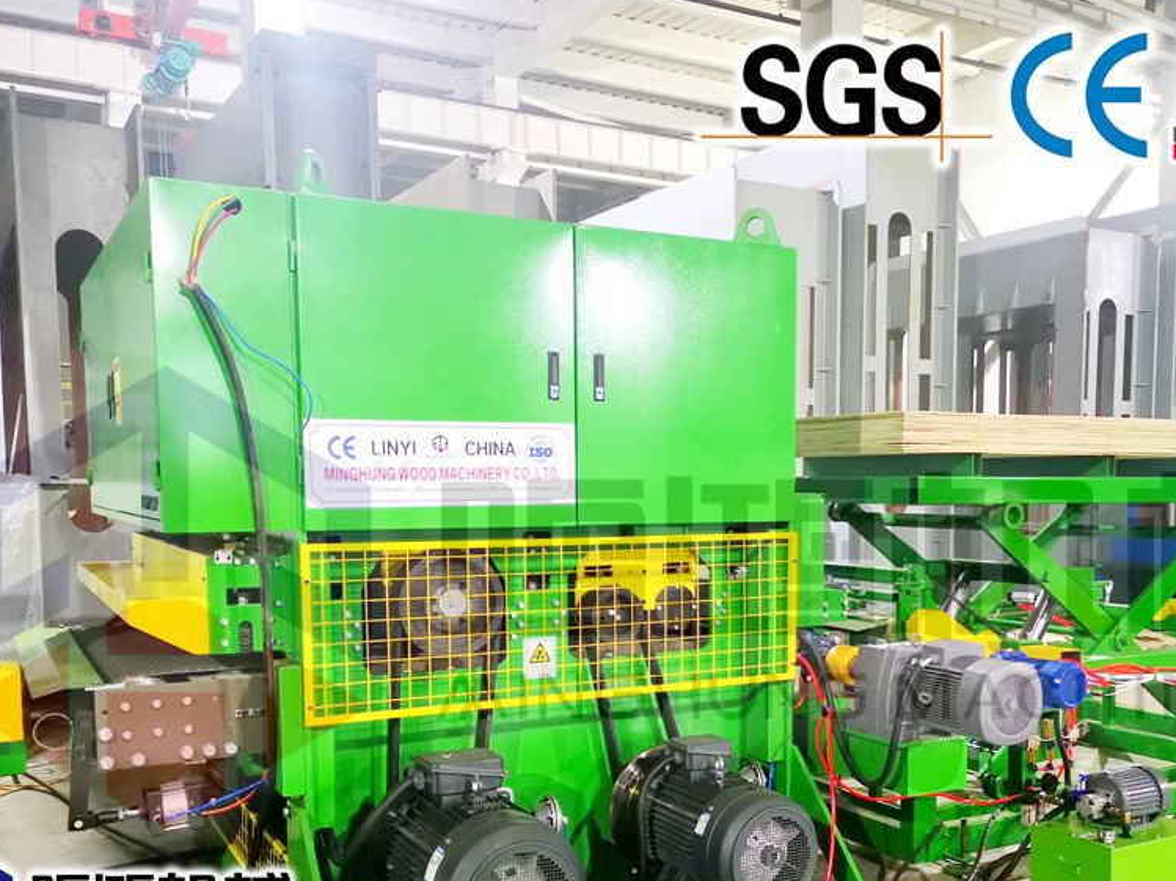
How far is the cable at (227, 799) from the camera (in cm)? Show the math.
Edges: (173, 817), (266, 786)
Real span ~ 27.3 cm
Span in the image = sqrt((266 - 173)**2 + (817 - 786)**2) = 98 px
Focal length ~ 1250 px
Distance = focal length * real span / span in the image = 1250 * 27.3 / 98 = 348.2 cm
